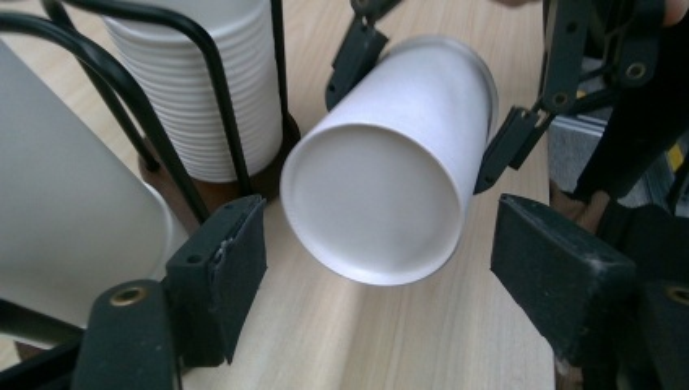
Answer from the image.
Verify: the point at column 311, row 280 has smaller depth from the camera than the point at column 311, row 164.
no

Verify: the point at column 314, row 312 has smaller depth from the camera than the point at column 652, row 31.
no

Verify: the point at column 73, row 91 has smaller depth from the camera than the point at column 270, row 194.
no

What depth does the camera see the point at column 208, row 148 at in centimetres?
Looks like 19.6cm.

